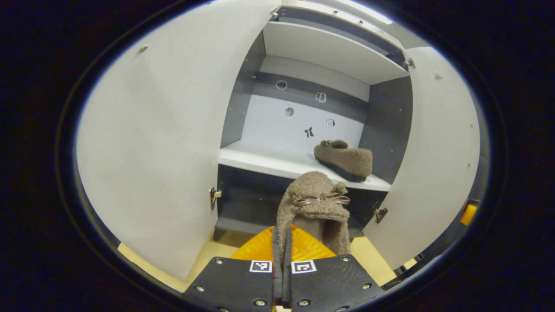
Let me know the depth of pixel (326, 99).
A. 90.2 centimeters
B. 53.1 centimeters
B
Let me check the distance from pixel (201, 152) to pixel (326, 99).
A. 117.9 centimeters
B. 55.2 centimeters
B
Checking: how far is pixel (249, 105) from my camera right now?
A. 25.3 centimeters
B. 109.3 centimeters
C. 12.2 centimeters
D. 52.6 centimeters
D
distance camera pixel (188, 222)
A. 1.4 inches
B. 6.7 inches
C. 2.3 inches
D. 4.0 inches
B
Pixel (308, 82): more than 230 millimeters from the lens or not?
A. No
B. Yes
B
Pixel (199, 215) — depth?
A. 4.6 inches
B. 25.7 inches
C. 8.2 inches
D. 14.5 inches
C
